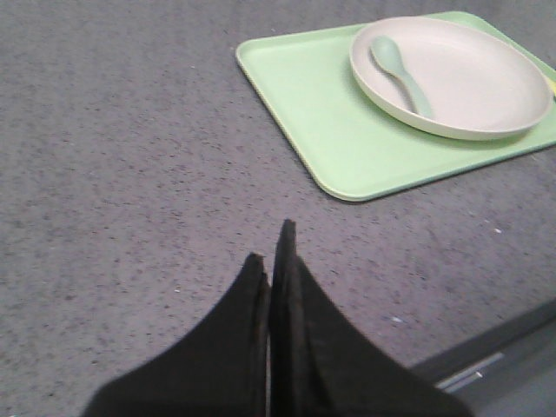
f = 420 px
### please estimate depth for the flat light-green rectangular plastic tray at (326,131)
Depth: 43.6 cm.

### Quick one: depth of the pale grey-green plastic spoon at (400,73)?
About 50.8 cm from the camera.

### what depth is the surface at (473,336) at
It's roughly 30.4 cm from the lens.

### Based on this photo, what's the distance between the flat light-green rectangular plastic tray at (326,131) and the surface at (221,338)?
Close to 37.5 cm.

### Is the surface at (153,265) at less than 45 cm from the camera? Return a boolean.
True

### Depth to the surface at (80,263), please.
31.7 cm, roughly.

